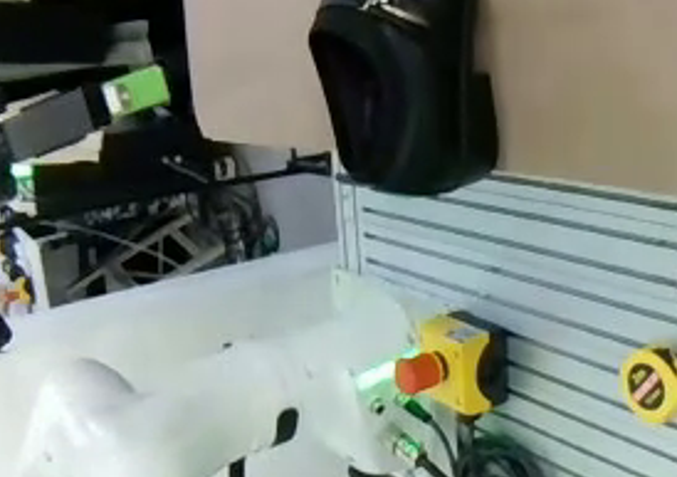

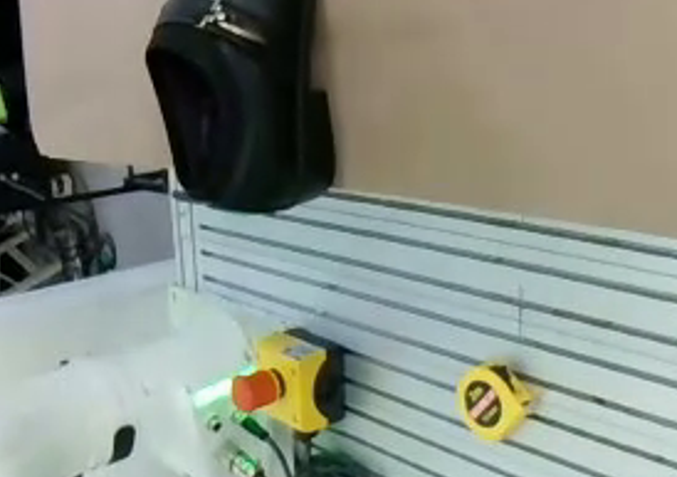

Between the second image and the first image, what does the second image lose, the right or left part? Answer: left
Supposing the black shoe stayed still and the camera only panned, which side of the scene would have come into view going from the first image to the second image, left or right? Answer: right
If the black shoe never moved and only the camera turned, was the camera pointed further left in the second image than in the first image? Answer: no
